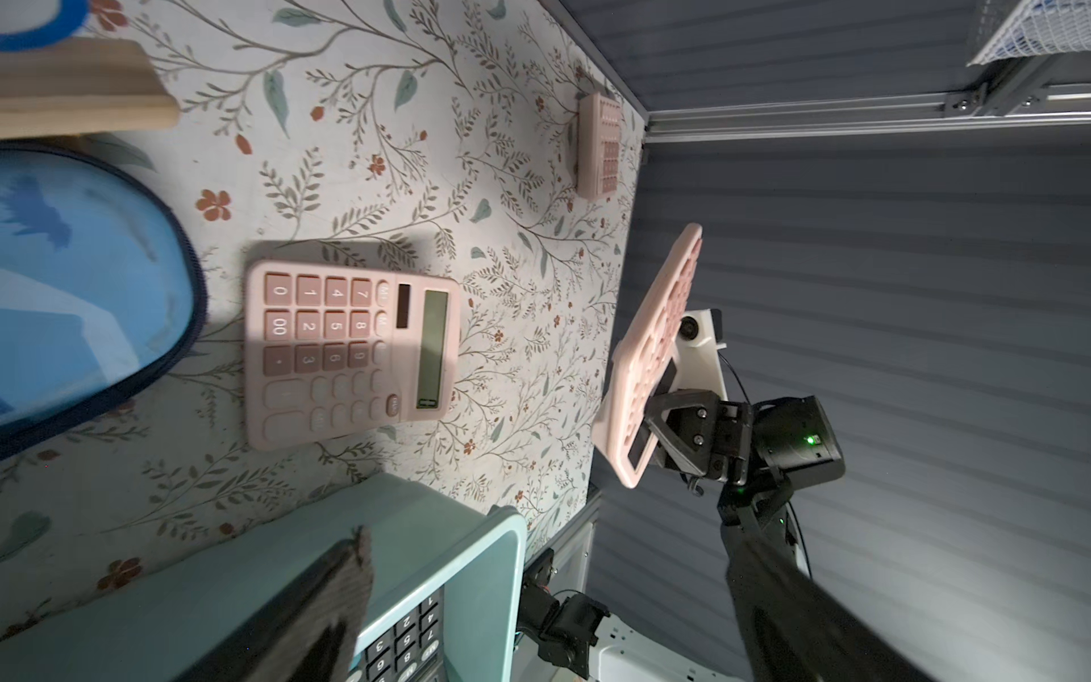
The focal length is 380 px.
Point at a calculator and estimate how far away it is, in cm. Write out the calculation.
Position in the image: (350, 353)
Edge pixels: (351, 432), (353, 268)
Size in the image = sqrt((353 - 351)^2 + (432 - 268)^2) = 164 px
Actual size: about 11.7 cm
Distance from the camera = focal length * actual size / size in the image = 380 * 11.7 / 164 = 27.1 cm
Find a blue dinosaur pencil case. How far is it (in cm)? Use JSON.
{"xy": [100, 268], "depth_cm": 16.1}
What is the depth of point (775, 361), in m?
0.663
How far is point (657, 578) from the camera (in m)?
0.817
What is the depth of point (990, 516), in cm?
53.4
